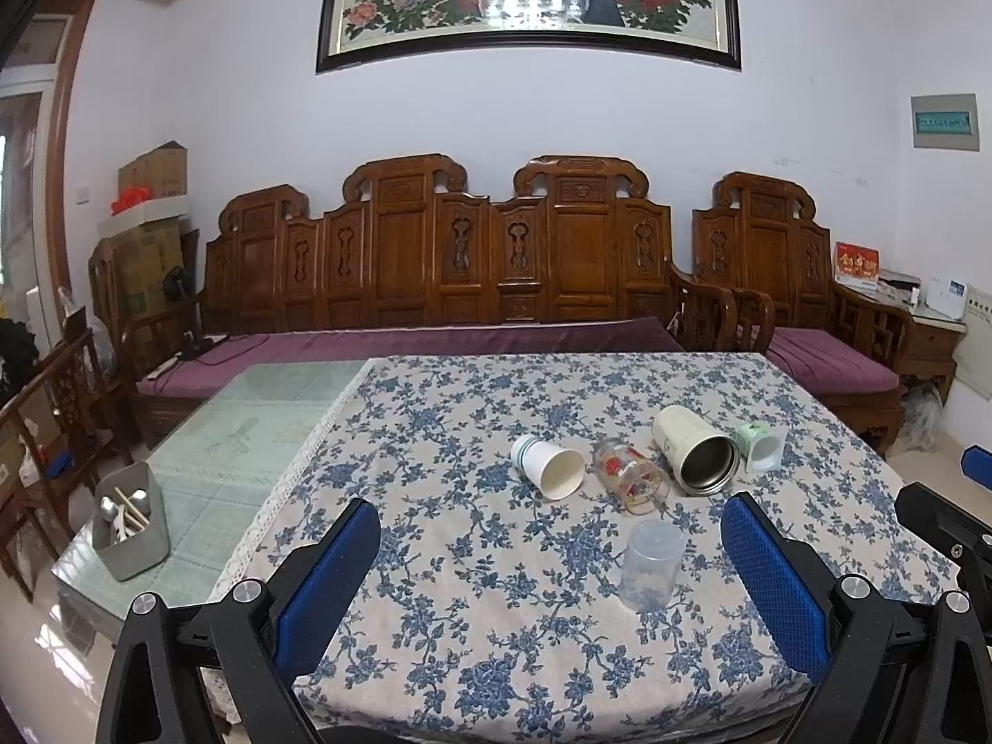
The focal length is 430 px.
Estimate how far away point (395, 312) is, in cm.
157.8
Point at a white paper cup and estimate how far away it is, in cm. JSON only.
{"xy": [554, 466], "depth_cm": 52.2}
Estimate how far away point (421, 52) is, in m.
1.28
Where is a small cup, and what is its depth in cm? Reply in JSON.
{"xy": [650, 563], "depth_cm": 34.3}
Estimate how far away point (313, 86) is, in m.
1.29
